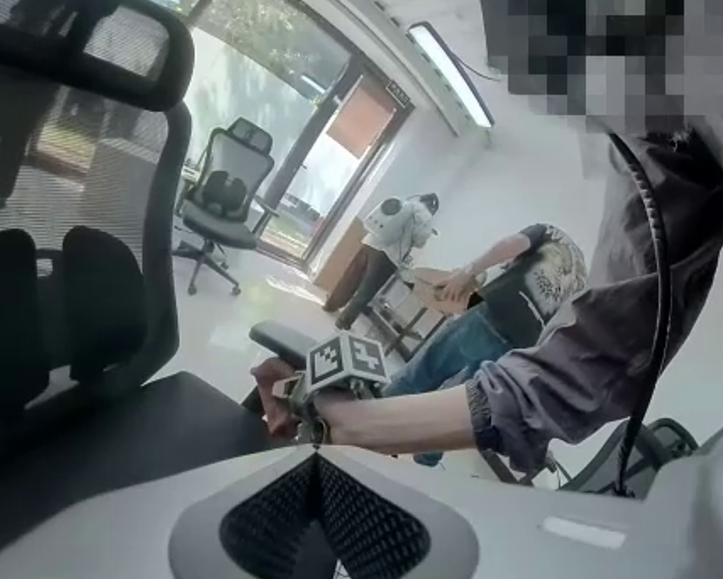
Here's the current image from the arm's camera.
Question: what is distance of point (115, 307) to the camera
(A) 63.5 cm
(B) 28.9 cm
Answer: B

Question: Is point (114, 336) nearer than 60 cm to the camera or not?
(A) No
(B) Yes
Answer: B

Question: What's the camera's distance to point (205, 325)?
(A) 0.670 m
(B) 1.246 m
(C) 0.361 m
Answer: B

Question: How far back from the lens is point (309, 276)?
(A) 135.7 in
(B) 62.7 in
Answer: A

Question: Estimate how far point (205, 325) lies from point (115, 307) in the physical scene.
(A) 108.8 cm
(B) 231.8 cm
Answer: A

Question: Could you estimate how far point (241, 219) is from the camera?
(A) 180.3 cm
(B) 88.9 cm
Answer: A

